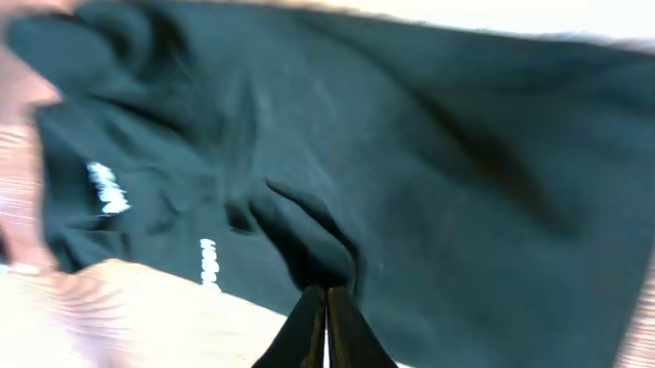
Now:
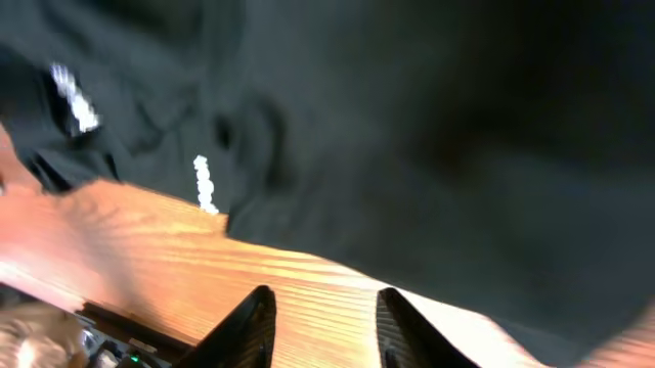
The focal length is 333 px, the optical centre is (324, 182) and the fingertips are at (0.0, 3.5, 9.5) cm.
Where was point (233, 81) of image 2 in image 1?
[244, 173]
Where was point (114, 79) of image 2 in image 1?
[145, 171]
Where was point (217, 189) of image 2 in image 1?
[221, 267]
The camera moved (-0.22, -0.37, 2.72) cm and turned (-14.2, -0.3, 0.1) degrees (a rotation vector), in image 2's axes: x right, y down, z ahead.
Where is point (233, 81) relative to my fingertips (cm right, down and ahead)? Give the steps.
Match in image 1: (244, 173)
Lens distortion: small
Corrected for the turn = (244, 173) rotated by (14.2, 0.3, -0.1) degrees = (243, 88)
Shift in x = 243 - 233 = 10 px
Pixels from centre = 243 - 324 = -81 px
Depth = (focal length · move right - pixels from centre · move ahead) / shift = (333 · (-0.22) - (-81) · 2.72) / 10 = (-73.26 - (-220.32)) / 10 = 147.06 / 10 = 14.7 cm
Right of the camera = (x - centre x) · depth / focal length = (233 - 324) · 14.7 / 333 = -4.0 cm
Down from the camera = (y - centre y) · depth / focal length = (81 - 182) · 14.7 / 333 = -4.5 cm
From the fingertips = (right, down, depth) - fingertips = (-4.0, -4.5, 14.7) - (0.0, 3.5, 9.5) = (-4.0, -8.0, 5.2) cm
Between the fingers? no
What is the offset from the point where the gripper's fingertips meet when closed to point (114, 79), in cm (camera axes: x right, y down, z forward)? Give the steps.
Match in image 1: (145, 171)
Lens distortion: small
Corrected for the turn = (145, 171) rotated by (14.2, 0.3, -0.1) degrees = (140, 86)
Shift in x = 140 - 114 = 26 px
Pixels from centre = 140 - 324 = -184 px
Depth = (focal length · move right - pixels from centre · move ahead) / shift = (333 · (-0.22) - (-184) · 2.72) / 26 = (-73.26 - (-500.48)) / 26 = 427.22 / 26 = 16.4 cm
Right of the camera ≈ -10.5 cm
Down from the camera ≈ -5.2 cm
From the fingertips = (right, down, depth) - fingertips = (-10.5, -5.2, 16.4) - (0.0, 3.5, 9.5) = (-10.5, -8.7, 6.9) cm
Between the fingers? no
